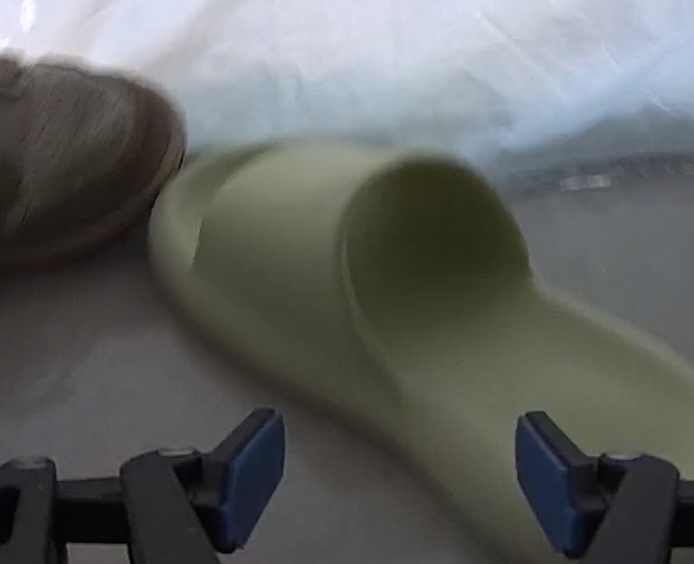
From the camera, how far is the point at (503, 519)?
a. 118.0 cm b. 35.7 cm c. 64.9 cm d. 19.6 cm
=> d. 19.6 cm
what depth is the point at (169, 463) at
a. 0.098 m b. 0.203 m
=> a. 0.098 m
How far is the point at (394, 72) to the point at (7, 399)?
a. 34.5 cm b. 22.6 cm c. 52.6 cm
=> b. 22.6 cm
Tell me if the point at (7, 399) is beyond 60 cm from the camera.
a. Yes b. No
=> b. No
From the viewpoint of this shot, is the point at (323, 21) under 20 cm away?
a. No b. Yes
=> a. No
